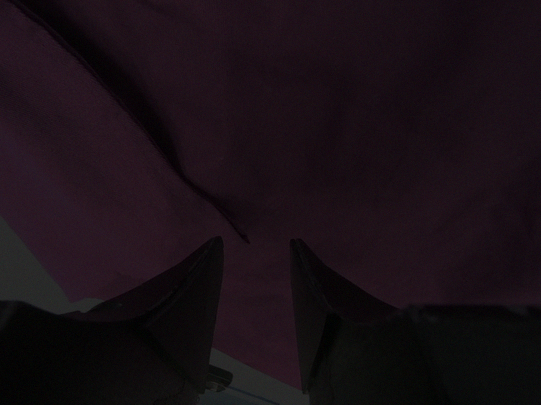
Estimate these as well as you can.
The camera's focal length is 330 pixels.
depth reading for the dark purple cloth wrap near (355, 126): 12.7 cm
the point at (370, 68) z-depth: 11.1 cm
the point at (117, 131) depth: 14.7 cm
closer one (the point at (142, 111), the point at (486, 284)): The point at (142, 111)
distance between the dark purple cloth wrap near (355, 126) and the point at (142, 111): 9.1 cm
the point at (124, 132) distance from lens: 14.7 cm
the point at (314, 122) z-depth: 13.0 cm
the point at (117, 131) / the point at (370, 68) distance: 10.8 cm
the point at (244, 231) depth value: 18.6 cm
